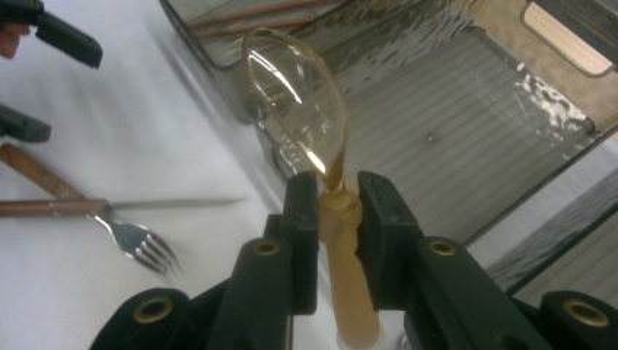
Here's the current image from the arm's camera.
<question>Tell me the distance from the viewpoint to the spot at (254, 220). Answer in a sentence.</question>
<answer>It's 25.5 centimeters away.</answer>
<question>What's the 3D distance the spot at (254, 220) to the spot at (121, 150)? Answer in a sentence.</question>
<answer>I get 13.9 centimeters.</answer>
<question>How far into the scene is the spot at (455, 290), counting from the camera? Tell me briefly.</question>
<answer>Approximately 5.4 centimeters.</answer>
